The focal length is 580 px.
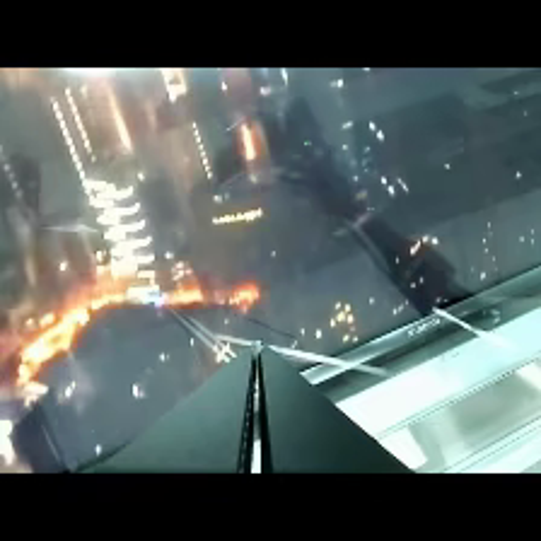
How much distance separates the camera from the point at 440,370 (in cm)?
42.9

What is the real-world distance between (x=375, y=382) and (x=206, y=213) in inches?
6.82

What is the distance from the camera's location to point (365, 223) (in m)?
0.388

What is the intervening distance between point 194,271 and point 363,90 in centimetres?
15.9

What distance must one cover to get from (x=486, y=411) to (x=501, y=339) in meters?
0.058

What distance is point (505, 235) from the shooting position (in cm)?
43.4

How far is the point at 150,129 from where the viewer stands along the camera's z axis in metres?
0.325

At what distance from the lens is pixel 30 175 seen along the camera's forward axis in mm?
307

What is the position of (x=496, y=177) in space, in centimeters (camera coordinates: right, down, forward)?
(17.7, -7.5, 42.1)

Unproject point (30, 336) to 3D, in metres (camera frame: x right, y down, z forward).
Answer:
(-0.123, 0.032, 0.321)

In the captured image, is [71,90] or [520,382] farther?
[520,382]

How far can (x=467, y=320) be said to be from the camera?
43.3cm

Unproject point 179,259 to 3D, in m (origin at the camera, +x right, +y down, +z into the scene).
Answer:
(-0.043, -0.012, 0.344)

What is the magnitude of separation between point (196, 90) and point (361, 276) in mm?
162

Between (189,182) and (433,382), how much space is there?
0.234 meters

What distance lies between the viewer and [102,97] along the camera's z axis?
313 mm

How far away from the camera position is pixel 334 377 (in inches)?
15.72

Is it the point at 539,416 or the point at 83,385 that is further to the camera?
the point at 539,416

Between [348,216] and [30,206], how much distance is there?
0.644ft

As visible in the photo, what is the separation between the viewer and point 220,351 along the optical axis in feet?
1.195
